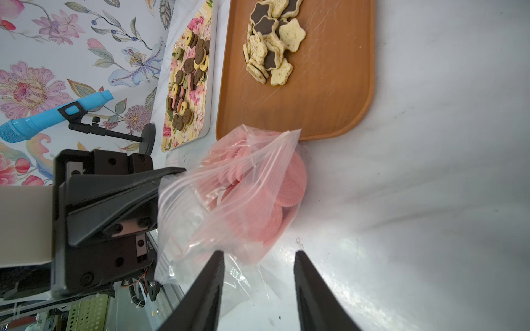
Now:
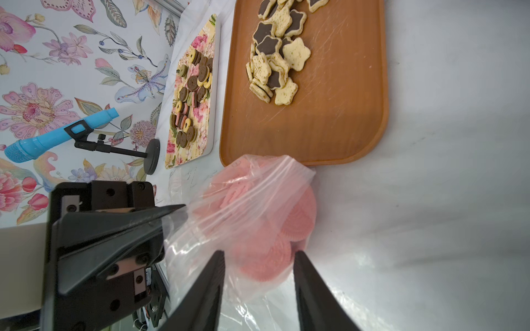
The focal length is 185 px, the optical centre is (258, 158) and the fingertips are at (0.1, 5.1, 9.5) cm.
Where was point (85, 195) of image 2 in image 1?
[88, 163]
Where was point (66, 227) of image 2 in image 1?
[72, 187]
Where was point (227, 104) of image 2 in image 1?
[223, 86]
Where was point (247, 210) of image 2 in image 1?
[245, 172]
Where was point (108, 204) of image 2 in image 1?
[110, 172]
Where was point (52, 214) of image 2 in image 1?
[59, 178]
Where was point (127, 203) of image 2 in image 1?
[128, 173]
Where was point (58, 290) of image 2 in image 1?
[68, 242]
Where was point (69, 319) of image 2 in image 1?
[79, 268]
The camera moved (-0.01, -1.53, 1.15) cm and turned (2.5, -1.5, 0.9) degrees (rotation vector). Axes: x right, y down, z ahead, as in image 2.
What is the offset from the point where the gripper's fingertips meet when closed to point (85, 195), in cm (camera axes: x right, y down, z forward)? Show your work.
Same point in image 1: (88, 163)
Lens distortion: small, but non-square pixels can throw off triangulation
Depth by eye ≈ 15.0 cm
Right of the camera ≈ -14.0 cm
Down from the camera ≈ 2.8 cm
Offset = (right, down, depth) - fingertips = (-14.0, 2.8, 15.0) - (0.1, 5.1, 9.5) = (-14.1, -2.3, 5.5) cm
Is that point where the fingertips would close? no
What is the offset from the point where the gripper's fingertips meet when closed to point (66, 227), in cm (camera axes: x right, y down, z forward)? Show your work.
Same point in image 1: (72, 187)
Lens distortion: small, but non-square pixels can throw off triangulation
Depth by eye ≈ 11.7 cm
Right of the camera ≈ -12.2 cm
Down from the camera ≈ 4.1 cm
Offset = (right, down, depth) - fingertips = (-12.2, 4.1, 11.7) - (0.1, 5.1, 9.5) = (-12.3, -1.0, 2.2) cm
Is that point where the fingertips would close? no
